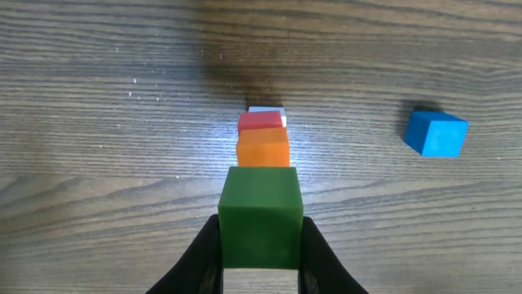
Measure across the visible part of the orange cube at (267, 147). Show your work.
True size ~ 2.5 cm
Edges: (236, 147), (289, 147)
Size in pixels = 289 - 236 = 53 px
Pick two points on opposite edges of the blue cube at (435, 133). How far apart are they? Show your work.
True size ~ 3.3 cm
Edges: (430, 156), (441, 112)
Size in pixels = sqrt((441 - 430)**2 + (156 - 112)**2) = 45 px
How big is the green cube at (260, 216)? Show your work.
True size ~ 3.4 cm
Edges: (260, 267), (261, 168)
Size in pixels = sqrt((261 - 260)**2 + (267 - 168)**2) = 99 px
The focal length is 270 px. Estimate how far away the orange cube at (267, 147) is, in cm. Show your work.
Depth = focal length * true size / size in pixels = 270 * 2.5 / 53 = 12.7 cm
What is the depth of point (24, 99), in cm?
19.9
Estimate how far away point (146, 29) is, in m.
0.182
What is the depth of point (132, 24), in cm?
18.0
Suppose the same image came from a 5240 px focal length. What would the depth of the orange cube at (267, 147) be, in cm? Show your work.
Depth = focal length * true size / size in pixels = 5240 * 2.5 / 53 = 247.2 cm
